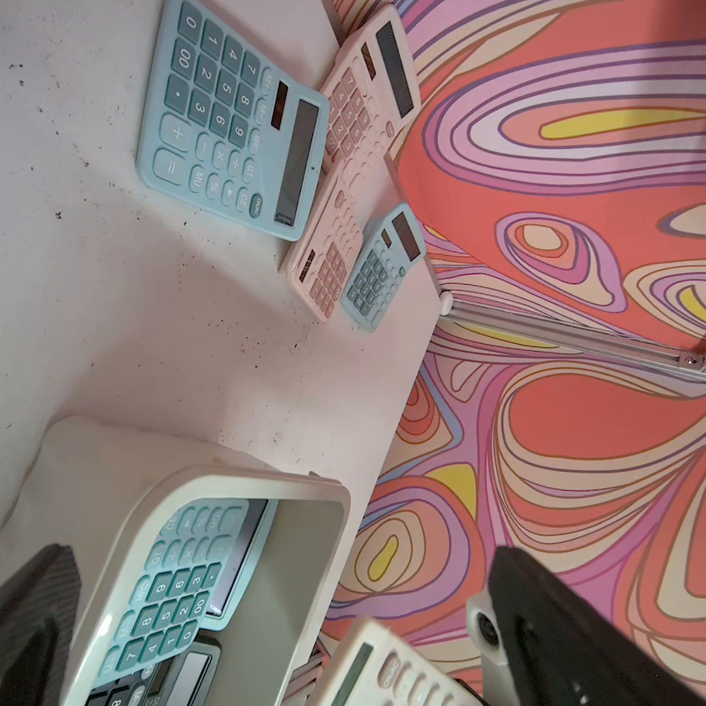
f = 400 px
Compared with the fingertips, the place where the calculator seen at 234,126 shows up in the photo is higher.
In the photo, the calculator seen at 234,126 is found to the left of the gripper.
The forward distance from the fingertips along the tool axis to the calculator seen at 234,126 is 27.3 cm.
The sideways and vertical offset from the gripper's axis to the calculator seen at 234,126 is 5.3 cm left and 9.3 cm up.
